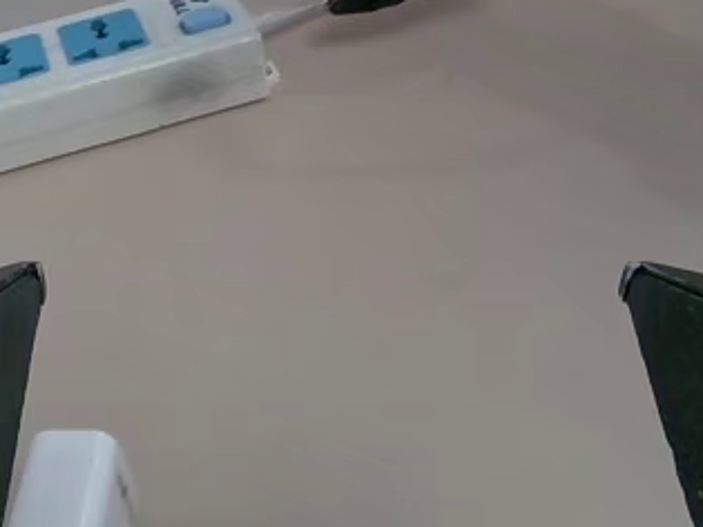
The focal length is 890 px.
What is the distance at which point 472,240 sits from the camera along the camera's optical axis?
11.59 inches

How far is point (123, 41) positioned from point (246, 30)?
4.8 centimetres

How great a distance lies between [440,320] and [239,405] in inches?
2.60

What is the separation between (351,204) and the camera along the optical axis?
30.8 cm

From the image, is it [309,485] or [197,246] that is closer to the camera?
[309,485]

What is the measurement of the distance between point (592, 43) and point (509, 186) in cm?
9.8

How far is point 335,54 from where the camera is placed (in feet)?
1.22

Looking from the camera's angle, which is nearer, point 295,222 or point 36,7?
point 295,222

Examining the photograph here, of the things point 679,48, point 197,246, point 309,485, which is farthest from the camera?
point 679,48

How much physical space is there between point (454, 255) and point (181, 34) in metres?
0.14

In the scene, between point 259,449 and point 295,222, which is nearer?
point 259,449

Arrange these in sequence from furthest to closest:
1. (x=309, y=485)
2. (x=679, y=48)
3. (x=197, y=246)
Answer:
1. (x=679, y=48)
2. (x=197, y=246)
3. (x=309, y=485)

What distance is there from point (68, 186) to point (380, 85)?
13.0 cm

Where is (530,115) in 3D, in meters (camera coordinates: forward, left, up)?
(0.340, -0.066, 0.056)

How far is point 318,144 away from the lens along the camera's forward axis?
0.33m

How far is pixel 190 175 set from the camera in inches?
12.63

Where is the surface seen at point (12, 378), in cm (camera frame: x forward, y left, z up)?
(9.0, 3.6, -1.2)

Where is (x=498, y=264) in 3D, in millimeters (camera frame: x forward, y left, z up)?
(287, -46, 0)

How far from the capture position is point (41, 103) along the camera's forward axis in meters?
0.31

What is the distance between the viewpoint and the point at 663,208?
30.3cm

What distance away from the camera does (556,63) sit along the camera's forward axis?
14.29 inches

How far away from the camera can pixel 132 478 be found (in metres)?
0.23

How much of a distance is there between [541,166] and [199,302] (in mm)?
131
